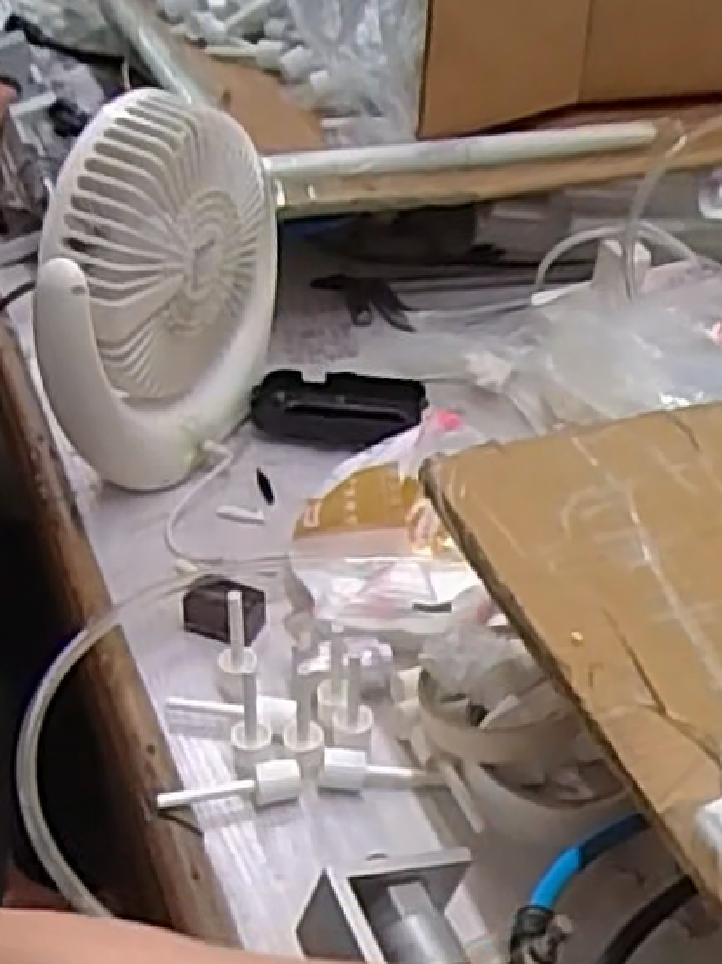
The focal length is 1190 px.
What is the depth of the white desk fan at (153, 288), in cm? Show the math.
Endpoints: (179, 96), (131, 492)
Real size ~ 23.1 cm
Apparent size = sqrt((179 - 131)**2 + (492 - 96)**2) = 399 px
Depth = focal length * real size / apparent size = 1190 * 23.1 / 399 = 68.9 cm
